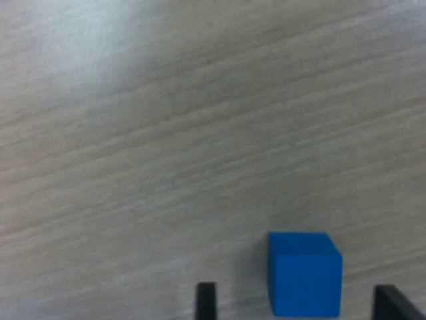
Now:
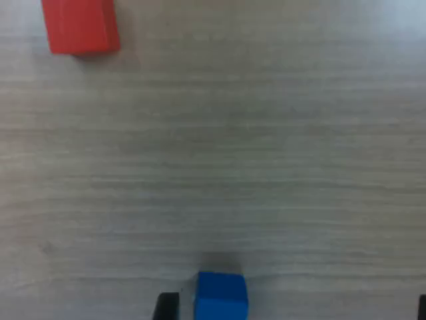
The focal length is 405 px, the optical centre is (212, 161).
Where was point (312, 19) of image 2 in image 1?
out of view
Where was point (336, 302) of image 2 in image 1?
out of view
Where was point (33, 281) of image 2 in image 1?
out of view
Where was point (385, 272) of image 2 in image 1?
out of view
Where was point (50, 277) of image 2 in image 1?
out of view
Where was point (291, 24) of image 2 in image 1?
out of view
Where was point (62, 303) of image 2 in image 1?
out of view
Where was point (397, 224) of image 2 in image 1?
out of view
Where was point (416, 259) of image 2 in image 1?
out of view
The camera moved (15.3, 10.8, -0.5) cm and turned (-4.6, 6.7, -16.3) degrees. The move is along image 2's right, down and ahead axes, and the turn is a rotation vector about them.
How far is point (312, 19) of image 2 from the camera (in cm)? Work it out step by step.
Same point in image 1: out of view, so can't triangulate
Depth by eye: about 19.9 cm
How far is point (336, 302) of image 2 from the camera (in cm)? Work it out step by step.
Same point in image 1: out of view, so can't triangulate
Depth by eye: about 23.1 cm
